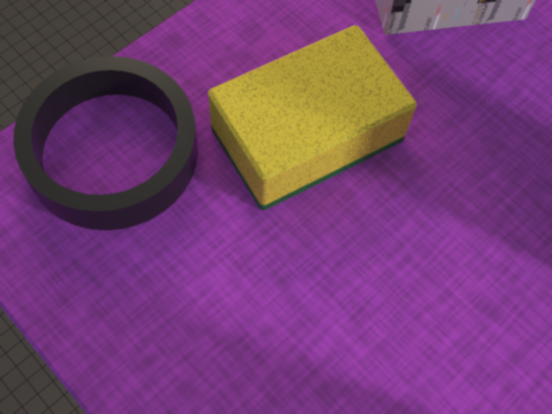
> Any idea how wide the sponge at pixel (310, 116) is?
0.069 m
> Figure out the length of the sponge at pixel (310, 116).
0.099 m
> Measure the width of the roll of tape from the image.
0.093 m
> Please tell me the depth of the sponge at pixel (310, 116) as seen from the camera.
0.381 m
